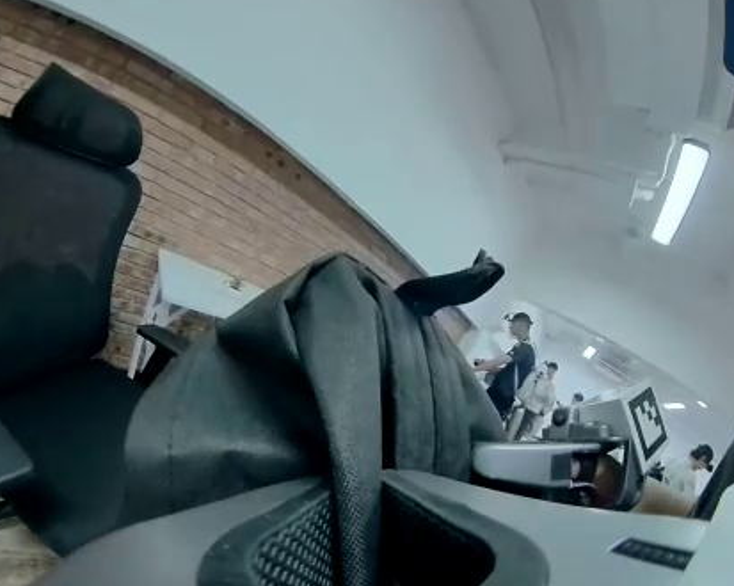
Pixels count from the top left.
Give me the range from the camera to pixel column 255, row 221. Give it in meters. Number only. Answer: 1.269
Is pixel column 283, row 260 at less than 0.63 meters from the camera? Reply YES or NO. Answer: NO
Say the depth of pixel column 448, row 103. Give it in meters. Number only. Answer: 1.620
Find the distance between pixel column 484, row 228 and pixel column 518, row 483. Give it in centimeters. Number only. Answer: 264.2
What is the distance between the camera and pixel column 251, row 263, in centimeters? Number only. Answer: 133.4
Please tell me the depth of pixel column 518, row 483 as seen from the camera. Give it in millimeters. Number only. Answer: 142
